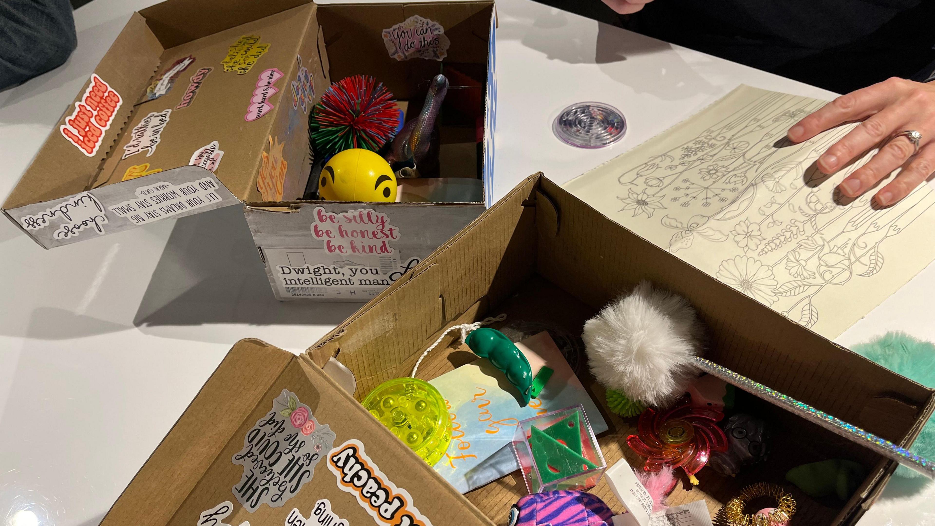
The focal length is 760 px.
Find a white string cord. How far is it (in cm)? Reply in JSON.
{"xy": [463, 335], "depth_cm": 55.3}
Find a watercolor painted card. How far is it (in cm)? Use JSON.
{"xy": [502, 412], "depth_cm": 52.4}
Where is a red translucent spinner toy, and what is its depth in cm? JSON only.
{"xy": [679, 438], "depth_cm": 49.5}
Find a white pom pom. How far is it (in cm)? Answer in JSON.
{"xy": [645, 345], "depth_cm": 48.3}
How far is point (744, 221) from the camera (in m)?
0.579
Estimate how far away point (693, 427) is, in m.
0.499
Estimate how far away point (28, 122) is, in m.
0.743
